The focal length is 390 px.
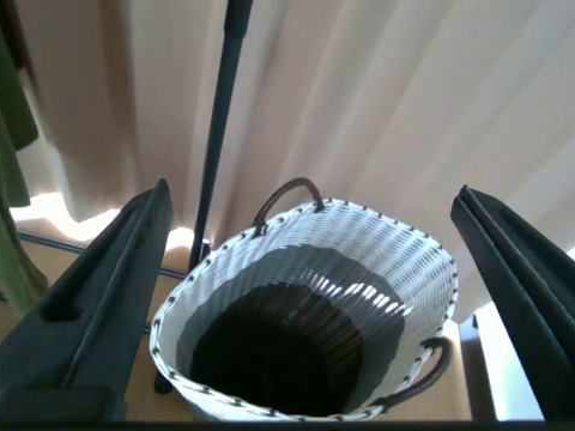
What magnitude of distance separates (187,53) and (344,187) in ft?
1.318

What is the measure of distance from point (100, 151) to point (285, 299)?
1.767ft

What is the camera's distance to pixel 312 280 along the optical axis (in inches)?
34.35

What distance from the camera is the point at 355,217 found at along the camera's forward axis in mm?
713

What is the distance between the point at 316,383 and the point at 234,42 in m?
0.722

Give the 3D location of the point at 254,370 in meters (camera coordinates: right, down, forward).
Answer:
(-0.072, 0.335, 0.843)

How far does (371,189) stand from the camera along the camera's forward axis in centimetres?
83.6

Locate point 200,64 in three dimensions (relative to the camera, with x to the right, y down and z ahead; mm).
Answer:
(-158, -275, 707)

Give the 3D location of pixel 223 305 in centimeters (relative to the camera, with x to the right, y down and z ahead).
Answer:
(-12.6, 17.7, 76.5)

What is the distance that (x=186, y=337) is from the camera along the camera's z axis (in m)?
0.637

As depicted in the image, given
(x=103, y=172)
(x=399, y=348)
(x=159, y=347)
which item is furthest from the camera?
(x=103, y=172)

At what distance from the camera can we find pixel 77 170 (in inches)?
35.09

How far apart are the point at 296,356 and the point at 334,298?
6.21 inches

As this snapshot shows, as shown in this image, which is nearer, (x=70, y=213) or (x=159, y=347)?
(x=159, y=347)

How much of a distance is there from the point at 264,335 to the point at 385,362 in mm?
295

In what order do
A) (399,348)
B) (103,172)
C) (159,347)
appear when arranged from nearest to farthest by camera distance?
(159,347) → (399,348) → (103,172)

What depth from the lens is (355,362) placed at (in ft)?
2.726

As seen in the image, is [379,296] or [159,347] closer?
[159,347]

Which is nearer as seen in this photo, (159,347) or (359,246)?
(159,347)

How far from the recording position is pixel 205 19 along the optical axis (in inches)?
25.24

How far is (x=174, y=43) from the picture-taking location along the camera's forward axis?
0.678m

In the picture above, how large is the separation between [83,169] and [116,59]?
0.311 metres

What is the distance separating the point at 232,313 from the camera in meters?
0.824
